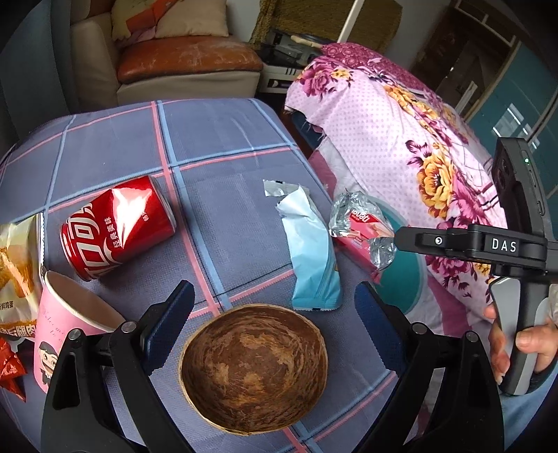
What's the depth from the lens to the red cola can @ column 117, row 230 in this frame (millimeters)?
128
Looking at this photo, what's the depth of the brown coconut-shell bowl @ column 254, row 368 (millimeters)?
145
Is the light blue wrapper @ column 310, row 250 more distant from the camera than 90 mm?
Yes.
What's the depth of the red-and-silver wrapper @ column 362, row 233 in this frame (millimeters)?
179
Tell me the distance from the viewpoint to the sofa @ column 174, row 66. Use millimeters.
590
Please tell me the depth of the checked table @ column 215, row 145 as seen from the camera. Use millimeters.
252
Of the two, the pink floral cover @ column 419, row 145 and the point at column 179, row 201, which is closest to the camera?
point at column 179, row 201
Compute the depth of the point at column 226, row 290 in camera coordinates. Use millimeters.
173
